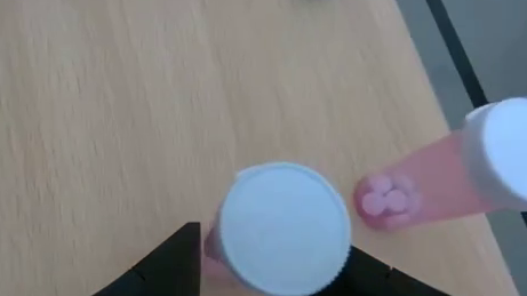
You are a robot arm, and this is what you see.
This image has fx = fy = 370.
**Question:** A stop to keep the white cap seen at <518, 134> from being dragged toward the gripper should go on which side of the white cap seen at <518, 134>, left or right, in the camera's view?
**Answer:** left

**Question:** Which way, right or left, should a helper shove the white cap seen at <518, 134>, as seen by the camera, so the gap between it and the gripper grows?
**Answer:** right

